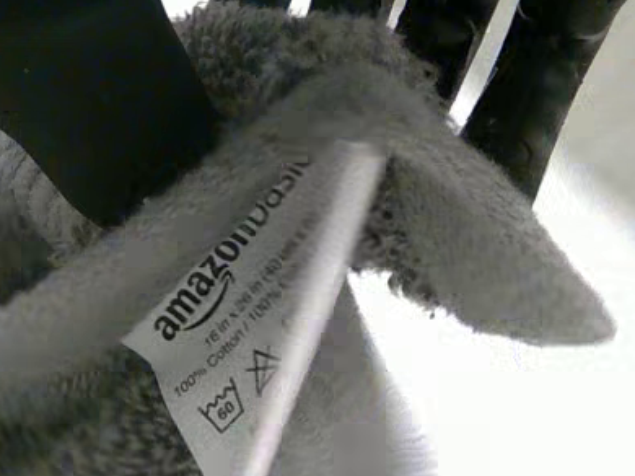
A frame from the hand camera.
From where the picture was taken, the spot at pixel 613,253 is about 0.555m away.
Looking through the camera, the spot at pixel 599,168 is about 0.599m away.
Measured point to point, the spot at pixel 613,253 and the spot at pixel 599,168 are 0.088m apart.
As far as I can tell, the spot at pixel 624,90 is 0.567m from the camera.
The range from the camera to the spot at pixel 624,209 is 0.600m.
The picture puts the spot at pixel 632,245 at a depth of 0.587m.
